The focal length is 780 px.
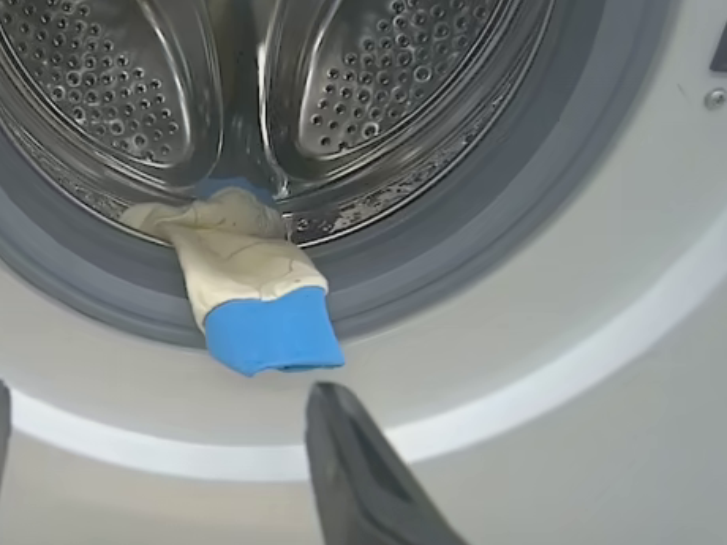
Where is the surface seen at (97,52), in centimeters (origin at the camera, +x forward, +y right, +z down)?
(35.8, -12.6, -10.7)

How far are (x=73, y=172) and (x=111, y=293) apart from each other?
0.213ft

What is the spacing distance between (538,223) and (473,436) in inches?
4.61

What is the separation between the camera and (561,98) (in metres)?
0.357

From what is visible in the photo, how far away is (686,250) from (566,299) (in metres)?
0.054

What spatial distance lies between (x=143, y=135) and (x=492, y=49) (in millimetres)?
166

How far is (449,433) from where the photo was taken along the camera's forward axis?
0.431 metres

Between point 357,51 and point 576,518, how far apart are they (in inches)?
11.16

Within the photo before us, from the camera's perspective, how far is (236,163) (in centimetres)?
39.8

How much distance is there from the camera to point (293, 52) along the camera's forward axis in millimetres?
376

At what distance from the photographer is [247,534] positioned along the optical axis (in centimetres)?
44.8

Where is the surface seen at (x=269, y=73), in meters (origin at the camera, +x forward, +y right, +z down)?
(0.380, -0.045, -0.096)

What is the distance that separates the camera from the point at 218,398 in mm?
416

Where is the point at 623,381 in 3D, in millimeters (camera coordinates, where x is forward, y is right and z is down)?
(416, 120, 53)

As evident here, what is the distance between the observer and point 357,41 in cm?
37.4

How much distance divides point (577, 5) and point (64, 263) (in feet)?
0.816

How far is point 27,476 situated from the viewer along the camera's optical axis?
399 mm

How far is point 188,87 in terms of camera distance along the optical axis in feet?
1.238
